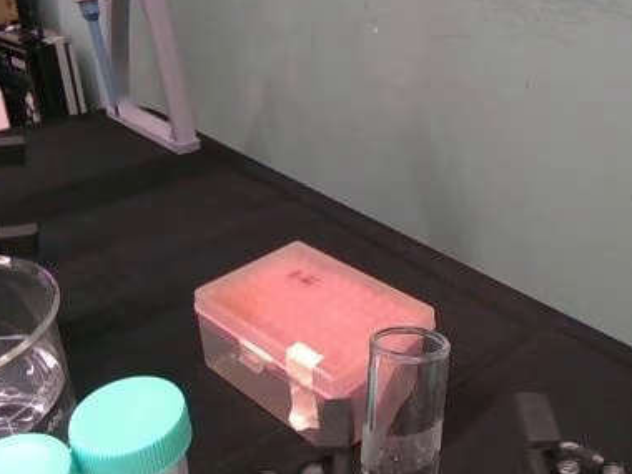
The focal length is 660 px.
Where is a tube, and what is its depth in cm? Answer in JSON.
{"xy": [404, 416], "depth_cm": 14.0}
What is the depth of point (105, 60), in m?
0.635
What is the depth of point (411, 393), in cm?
13.9
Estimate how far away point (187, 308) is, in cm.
45.3
